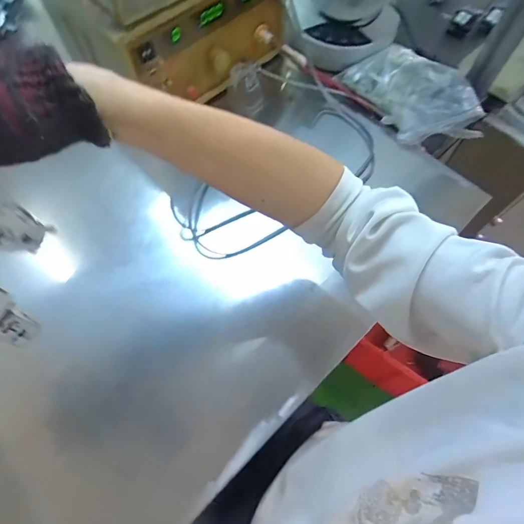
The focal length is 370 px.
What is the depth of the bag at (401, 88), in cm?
63.4
